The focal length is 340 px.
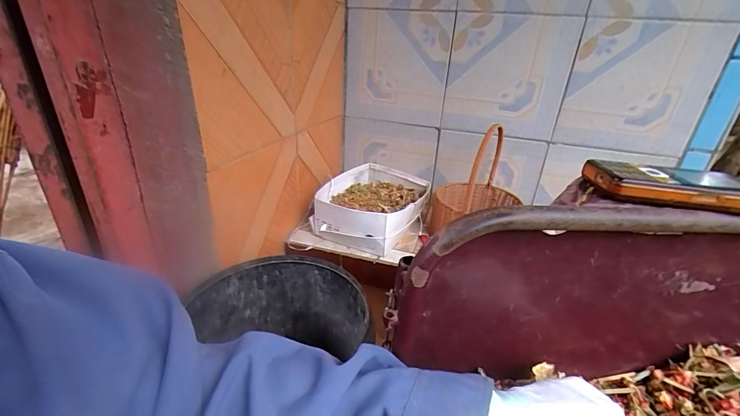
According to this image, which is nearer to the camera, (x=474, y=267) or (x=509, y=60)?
(x=474, y=267)

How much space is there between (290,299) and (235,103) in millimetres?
389

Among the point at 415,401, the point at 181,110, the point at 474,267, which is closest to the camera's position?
the point at 415,401

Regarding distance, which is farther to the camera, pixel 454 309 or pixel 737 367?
pixel 737 367

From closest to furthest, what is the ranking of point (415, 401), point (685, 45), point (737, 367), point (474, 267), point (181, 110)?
point (415, 401), point (474, 267), point (737, 367), point (181, 110), point (685, 45)

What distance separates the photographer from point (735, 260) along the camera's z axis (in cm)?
32.1

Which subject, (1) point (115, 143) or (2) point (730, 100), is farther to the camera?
(2) point (730, 100)

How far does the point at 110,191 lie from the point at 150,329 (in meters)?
0.427

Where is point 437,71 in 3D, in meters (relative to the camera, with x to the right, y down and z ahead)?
(0.176, -0.358, 0.896)

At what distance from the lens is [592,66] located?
2.634 ft

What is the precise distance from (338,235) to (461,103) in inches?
19.13

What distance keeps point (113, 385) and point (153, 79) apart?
1.465ft

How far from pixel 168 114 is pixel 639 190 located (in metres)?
0.590

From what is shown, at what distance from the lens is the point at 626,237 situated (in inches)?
11.51

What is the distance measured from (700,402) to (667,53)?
732 millimetres

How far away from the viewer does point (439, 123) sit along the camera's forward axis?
0.964 meters

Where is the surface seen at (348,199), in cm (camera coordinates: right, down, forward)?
(-5.6, -2.1, 88.9)

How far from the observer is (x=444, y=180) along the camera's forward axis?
107.8cm

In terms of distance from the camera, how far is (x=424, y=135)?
99.4cm

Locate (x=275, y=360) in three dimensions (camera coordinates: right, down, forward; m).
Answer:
(-0.079, 0.128, 0.288)

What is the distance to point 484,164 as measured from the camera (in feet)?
3.187

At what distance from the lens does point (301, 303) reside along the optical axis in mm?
706

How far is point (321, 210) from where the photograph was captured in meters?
0.819
